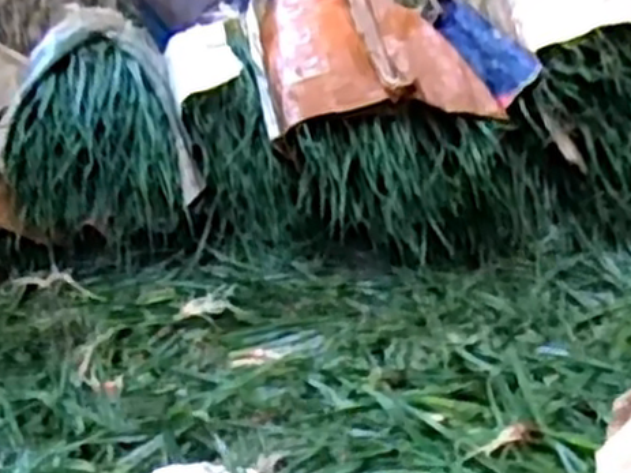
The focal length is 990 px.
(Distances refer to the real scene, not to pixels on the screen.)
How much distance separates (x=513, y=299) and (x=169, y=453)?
0.71 meters

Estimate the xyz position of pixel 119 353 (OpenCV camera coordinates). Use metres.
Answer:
(-0.271, 0.162, 1.347)

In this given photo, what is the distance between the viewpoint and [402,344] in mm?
1358

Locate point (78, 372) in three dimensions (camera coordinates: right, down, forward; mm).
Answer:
(-319, 183, 1304)

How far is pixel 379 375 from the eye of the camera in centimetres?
125.2

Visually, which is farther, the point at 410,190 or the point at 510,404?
the point at 410,190

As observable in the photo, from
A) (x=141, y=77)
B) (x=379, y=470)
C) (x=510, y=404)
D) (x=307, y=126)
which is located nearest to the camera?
(x=379, y=470)

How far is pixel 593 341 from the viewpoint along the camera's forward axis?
1576mm

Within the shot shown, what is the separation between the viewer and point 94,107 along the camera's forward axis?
1730mm

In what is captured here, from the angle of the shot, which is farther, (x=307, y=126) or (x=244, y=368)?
(x=307, y=126)

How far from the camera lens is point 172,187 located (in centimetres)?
169.2

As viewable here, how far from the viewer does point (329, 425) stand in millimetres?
1141

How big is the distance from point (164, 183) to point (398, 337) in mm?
543

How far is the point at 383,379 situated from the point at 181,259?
1.879 ft

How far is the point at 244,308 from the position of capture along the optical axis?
1416 mm

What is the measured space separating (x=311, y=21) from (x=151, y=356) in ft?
2.80

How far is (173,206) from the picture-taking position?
168.4 cm

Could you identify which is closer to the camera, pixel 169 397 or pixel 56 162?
pixel 169 397

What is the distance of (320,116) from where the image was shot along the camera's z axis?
162.8cm

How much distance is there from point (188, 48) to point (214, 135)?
0.31m

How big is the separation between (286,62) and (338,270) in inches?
16.11

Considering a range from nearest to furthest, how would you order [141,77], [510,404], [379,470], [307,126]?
1. [379,470]
2. [510,404]
3. [307,126]
4. [141,77]

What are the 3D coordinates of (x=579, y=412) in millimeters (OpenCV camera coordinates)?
(336, 226, 1293)
